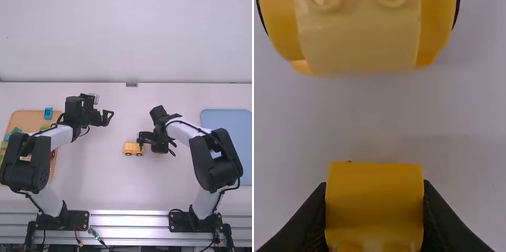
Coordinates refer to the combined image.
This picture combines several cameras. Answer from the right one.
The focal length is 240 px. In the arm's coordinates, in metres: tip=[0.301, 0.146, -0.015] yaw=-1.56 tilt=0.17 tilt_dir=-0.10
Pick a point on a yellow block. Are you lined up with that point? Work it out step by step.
Yellow block: pixel (373, 202)
Where the gripper would land: (373, 195)
Offset right in the image: about 0.000 m
Offset up in the image: about 0.007 m (measured parallel to the ground, though from here the point appears below the landing spot)
Image right, in the arm's axes = (cos(yaw), sin(yaw)) = (cos(-1.56), sin(-1.56)) = (0.011, -1.000)
Image up, in the arm's axes = (-sin(yaw), cos(yaw)) = (1.000, 0.011)
Move = offset right * image right + offset up * image up = 0.000 * (0.011, -1.000) + 0.007 * (1.000, 0.011) = (0.007, 0.000) m
Target = tip + move = (0.301, 0.146) + (0.007, 0.000) = (0.308, 0.146) m
Distance to move = sqrt(0.007^2 + 0.000^2) = 0.007 m
Lined up (within 0.02 m)? 0.007 < 0.02, so yes
